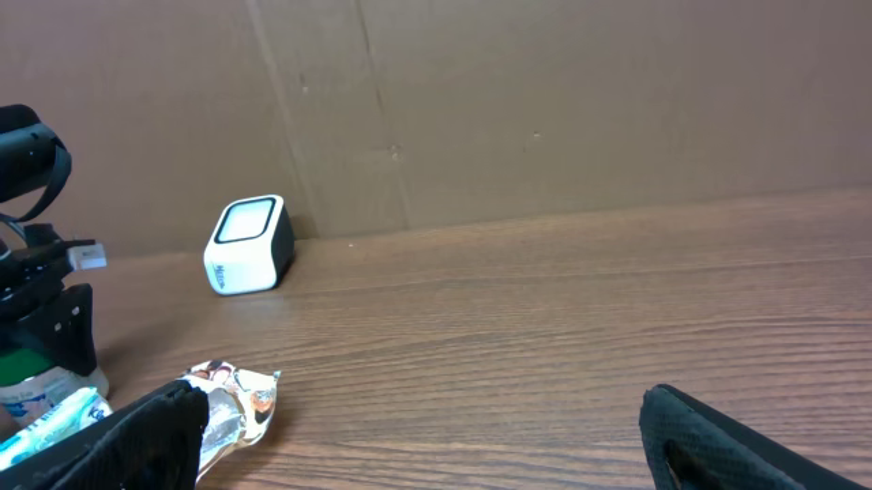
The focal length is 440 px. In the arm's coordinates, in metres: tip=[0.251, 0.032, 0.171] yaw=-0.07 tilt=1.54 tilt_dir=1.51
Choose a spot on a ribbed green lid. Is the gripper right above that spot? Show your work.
Ribbed green lid: pixel (22, 362)
Spot straight below the gripper: below the image
Error right in the image ≈ -0.344 m
Error up in the image ≈ 0.190 m
Image right, in the arm's axes = (cos(yaw), sin(yaw)) = (cos(-0.07), sin(-0.07)) = (0.998, -0.070)
Image up, in the arm's axes = (-sin(yaw), cos(yaw)) = (0.070, 0.998)
Move = error right × image right + error up × image up = -0.344 × (0.998, -0.070) + 0.190 × (0.070, 0.998) = (-0.330, 0.214) m
New position = tip + move = (0.251, 0.032) + (-0.330, 0.214) = (-0.079, 0.246) m
Distance to move = √((-0.330)² + 0.214²) = 0.393 m
Lined up (within 0.02 m)? 0.393 ≥ 0.02, so no
